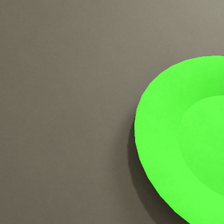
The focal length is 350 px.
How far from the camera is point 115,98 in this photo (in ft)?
1.196

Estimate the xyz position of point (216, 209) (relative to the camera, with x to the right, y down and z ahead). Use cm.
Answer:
(8.8, 8.2, 29.7)

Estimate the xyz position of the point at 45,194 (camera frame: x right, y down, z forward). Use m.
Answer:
(-0.058, 0.071, 0.299)

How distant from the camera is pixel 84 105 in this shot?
1.168 feet

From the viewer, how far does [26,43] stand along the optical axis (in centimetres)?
39.4

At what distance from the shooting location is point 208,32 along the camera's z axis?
1.428ft

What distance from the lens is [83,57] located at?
391mm

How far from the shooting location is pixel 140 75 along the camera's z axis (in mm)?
386

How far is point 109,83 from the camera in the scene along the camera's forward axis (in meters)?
0.375

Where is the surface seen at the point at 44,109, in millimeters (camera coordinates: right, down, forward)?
(-67, -2, 348)

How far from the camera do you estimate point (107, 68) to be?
1.267ft

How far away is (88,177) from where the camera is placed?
1.024 ft
